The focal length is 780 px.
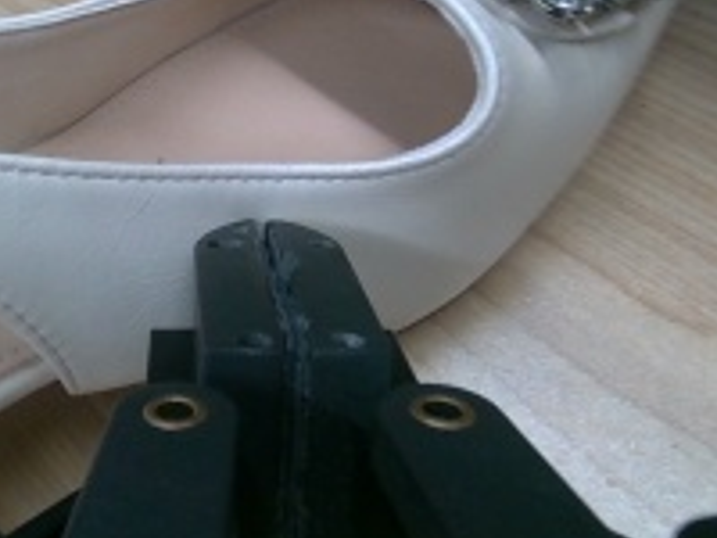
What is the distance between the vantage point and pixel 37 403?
132 millimetres

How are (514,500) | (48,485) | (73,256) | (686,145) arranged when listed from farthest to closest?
(686,145) > (48,485) > (73,256) > (514,500)

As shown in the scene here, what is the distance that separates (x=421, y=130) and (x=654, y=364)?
0.055m

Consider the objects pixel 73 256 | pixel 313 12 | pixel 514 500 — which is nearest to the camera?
pixel 514 500

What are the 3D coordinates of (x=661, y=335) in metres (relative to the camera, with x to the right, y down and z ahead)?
(0.046, 0.010, 0.134)

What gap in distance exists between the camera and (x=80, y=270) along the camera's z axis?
9.7cm

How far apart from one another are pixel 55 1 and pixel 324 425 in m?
0.152

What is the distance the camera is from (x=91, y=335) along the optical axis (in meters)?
0.103

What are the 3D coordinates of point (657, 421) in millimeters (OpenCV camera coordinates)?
(44, 23, 129)

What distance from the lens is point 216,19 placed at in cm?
16.7

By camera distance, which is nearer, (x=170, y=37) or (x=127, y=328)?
(x=127, y=328)

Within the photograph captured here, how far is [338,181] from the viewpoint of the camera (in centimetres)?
11.0

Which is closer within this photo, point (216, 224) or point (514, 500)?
point (514, 500)

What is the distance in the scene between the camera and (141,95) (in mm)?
166

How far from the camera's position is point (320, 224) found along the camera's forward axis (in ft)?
0.372

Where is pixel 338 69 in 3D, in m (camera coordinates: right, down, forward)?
(-0.005, -0.041, 0.162)

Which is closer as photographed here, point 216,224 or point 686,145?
point 216,224

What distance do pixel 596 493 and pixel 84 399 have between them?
8.3 centimetres

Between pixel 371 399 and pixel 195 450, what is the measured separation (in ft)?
0.069

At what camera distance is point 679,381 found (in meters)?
0.131

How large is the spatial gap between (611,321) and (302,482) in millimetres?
72

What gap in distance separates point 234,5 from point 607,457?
0.113m

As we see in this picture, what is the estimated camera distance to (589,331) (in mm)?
136
